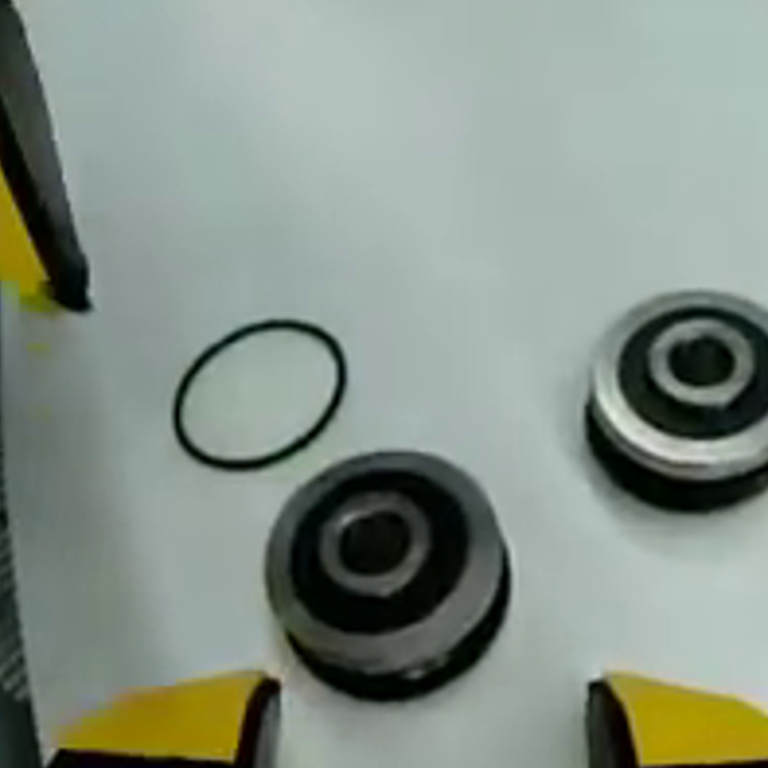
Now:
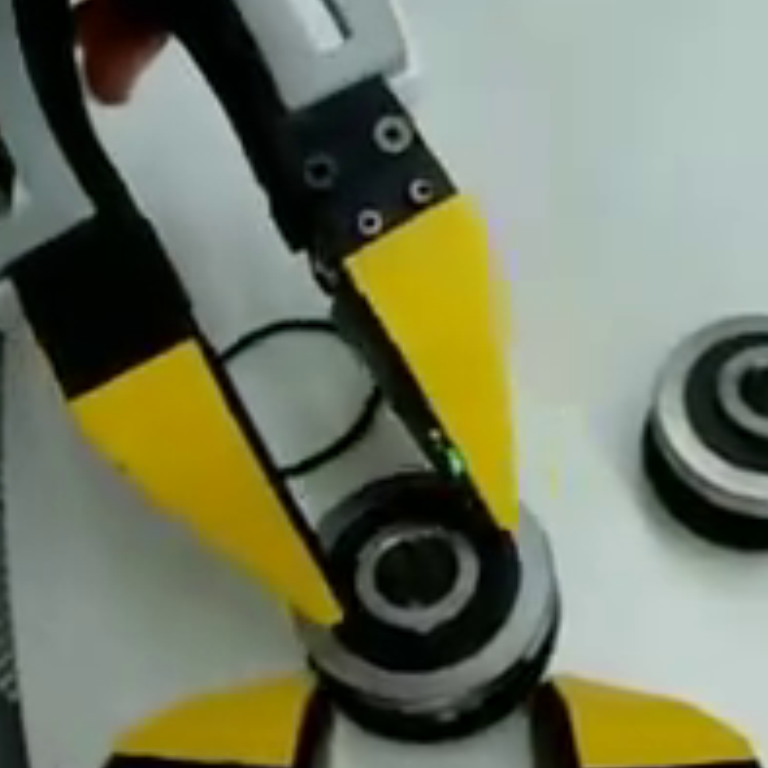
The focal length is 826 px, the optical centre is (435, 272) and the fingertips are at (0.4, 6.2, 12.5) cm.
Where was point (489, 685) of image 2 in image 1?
[453, 646]
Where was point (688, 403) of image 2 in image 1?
[621, 377]
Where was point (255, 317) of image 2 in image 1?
[233, 320]
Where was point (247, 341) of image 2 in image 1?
[226, 342]
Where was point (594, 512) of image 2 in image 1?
[538, 480]
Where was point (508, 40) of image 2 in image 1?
[465, 36]
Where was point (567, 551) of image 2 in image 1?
[512, 517]
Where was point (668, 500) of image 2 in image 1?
[608, 467]
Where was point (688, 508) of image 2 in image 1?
[626, 474]
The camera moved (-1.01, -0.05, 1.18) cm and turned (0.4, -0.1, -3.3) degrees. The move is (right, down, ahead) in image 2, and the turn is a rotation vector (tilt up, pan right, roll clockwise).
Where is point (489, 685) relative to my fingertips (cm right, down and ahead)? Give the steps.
Match in image 1: (453, 646)
Lens distortion: too large to triangulate
Estimated depth ≈ 10.9 cm
Right of the camera ≈ 0.8 cm
Down from the camera ≈ 6.0 cm
Offset = (right, down, depth) - fingertips = (0.8, 6.0, 10.9) - (0.4, 6.2, 12.5) = (0.4, -0.2, -1.6) cm
Would the fingertips close on that exact spot? yes
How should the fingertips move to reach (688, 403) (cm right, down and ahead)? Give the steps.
Match in image 1: (621, 377)
Lens distortion: small
Corrected for the turn = (621, 377) rotated by (-0.4, 0.1, 3.3) degrees = (616, 393)
Disparity in x = 616 - 688 = -72 px
Pixels from centre = 616 - 435 = 181 px
Depth = (focal length × move right - pixels from centre × move ahead) / disparity = (826 × (-1.01) - 181 × 1.18) / (-72) = (-834.26 - 213.58) / (-72) = -1047.84 / (-72) = 14.6 cm
Right of the camera ≈ 4.7 cm
Down from the camera ≈ 2.4 cm
Offset = (right, down, depth) - fingertips = (4.7, 2.4, 14.6) - (0.4, 6.2, 12.5) = (4.3, -3.8, 2.1) cm
Would the fingertips close on that exact spot? no
